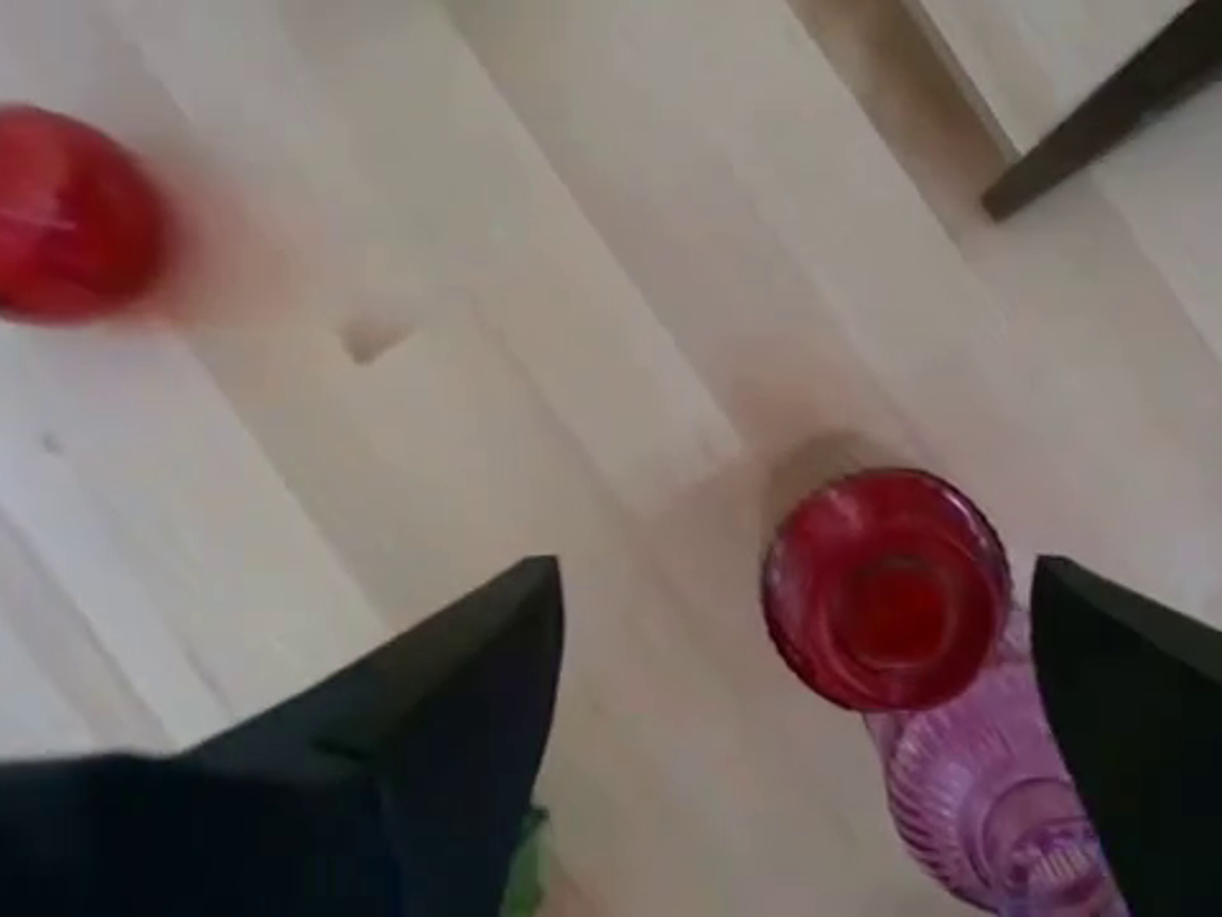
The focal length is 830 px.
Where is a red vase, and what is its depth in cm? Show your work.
Position in the image: (39, 202)
Edge pixels: (44, 110), (44, 322)
Size in the image = 322 − 110 = 212 px
Physical size ≈ 6.4 cm
Depth = focal length × physical size ÷ size in the image = 830 × 6.4 ÷ 212 = 25.1 cm
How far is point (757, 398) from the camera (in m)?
0.278
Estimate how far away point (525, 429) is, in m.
0.286
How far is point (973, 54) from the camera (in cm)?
22.1
